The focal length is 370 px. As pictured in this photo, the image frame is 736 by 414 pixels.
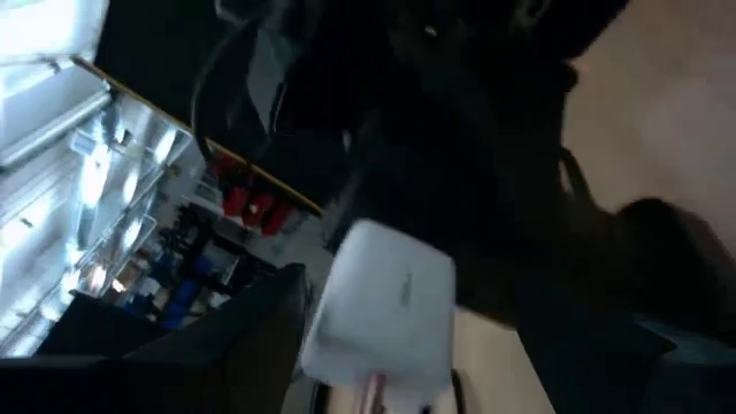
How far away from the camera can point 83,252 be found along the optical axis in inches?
174.80

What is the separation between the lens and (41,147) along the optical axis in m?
2.478

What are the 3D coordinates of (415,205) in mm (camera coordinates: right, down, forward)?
(17, -2, 138)

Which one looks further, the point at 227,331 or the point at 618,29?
the point at 618,29

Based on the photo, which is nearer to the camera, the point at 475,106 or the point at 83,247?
the point at 475,106

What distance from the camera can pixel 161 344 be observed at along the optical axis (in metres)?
0.061

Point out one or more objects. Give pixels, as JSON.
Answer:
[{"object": "white USB plug", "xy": [386, 305]}]

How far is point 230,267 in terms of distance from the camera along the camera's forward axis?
3.245 meters

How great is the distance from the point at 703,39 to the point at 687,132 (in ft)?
0.264

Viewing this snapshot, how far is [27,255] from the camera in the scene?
390.5 centimetres

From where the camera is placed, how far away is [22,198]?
3392 mm

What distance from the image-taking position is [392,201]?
138mm

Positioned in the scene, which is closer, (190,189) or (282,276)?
(282,276)

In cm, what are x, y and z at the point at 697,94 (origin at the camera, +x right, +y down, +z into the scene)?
(20.7, -7.3, 23.3)

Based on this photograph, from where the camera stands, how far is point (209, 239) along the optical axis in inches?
123.25

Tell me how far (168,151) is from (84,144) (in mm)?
1054

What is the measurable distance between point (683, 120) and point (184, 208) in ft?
10.847

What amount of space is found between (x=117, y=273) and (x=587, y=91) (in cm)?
549.1
